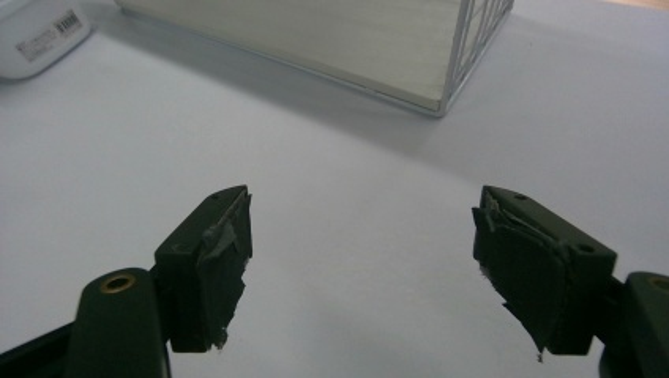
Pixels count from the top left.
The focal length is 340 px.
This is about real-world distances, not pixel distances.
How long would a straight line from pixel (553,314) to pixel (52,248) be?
They're about 0.276 m apart.

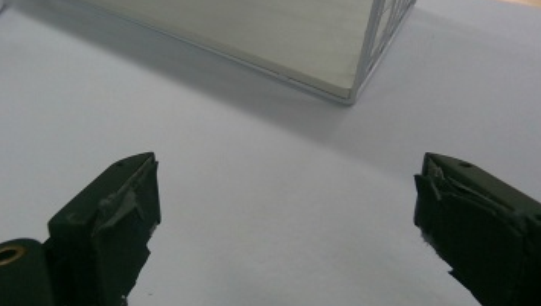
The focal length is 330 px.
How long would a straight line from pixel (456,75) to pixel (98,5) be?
They're about 0.346 m apart.

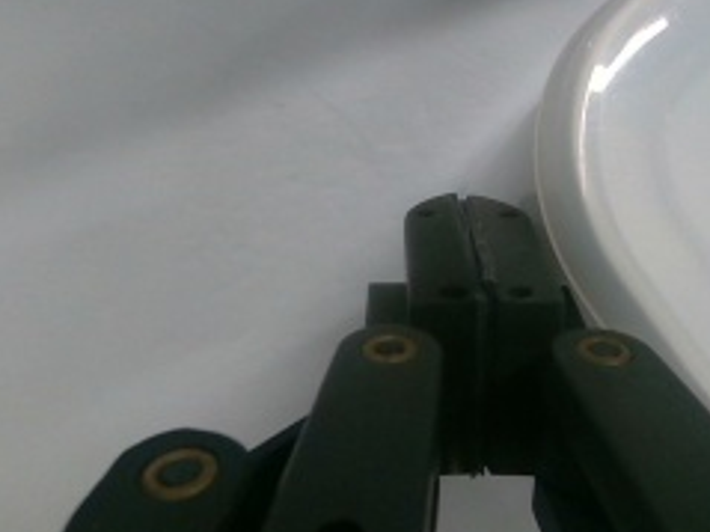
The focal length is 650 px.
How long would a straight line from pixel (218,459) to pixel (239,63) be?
They're about 0.095 m apart.

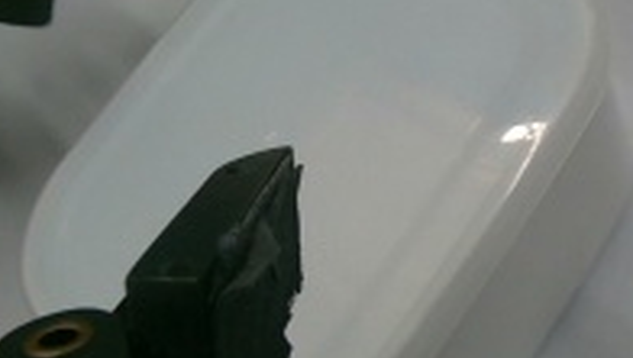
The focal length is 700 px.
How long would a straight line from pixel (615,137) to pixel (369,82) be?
They're about 0.076 m apart.

